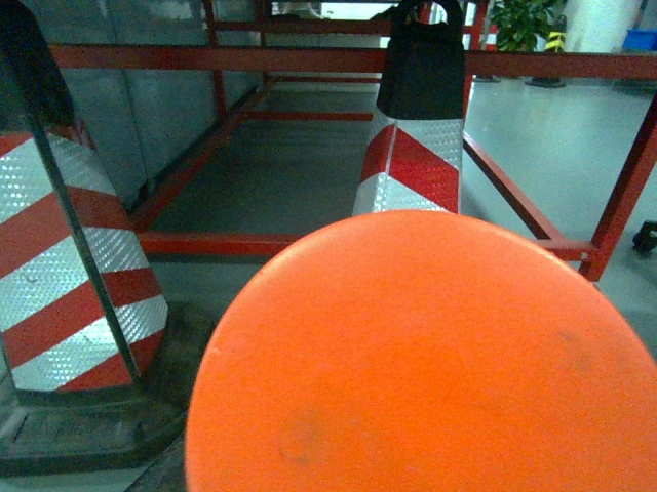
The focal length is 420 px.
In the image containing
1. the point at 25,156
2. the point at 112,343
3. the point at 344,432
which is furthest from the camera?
the point at 112,343

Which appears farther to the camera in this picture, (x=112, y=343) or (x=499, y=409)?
(x=112, y=343)

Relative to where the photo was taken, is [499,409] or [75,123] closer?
[499,409]

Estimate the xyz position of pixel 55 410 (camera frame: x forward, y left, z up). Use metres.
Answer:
(0.661, 0.448, -0.252)

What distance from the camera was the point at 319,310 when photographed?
0.075m

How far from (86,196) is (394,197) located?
427 mm

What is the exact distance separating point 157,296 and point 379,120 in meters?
0.503

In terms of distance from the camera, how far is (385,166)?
0.569 meters

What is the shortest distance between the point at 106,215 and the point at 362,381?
651mm

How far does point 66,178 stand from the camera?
531 millimetres

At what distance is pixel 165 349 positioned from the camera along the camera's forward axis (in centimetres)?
78.1

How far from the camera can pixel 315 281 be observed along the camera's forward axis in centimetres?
7.9

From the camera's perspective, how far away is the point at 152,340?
0.720 meters

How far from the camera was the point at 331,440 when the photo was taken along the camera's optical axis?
0.065 metres

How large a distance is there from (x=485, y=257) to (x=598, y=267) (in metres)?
1.124

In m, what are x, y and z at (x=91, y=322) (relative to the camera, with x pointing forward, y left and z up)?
(0.607, 0.358, -0.101)

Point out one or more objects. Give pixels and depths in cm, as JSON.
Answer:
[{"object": "orange dome", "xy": [431, 359], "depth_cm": 7.0}]

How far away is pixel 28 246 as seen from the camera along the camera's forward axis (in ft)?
1.795
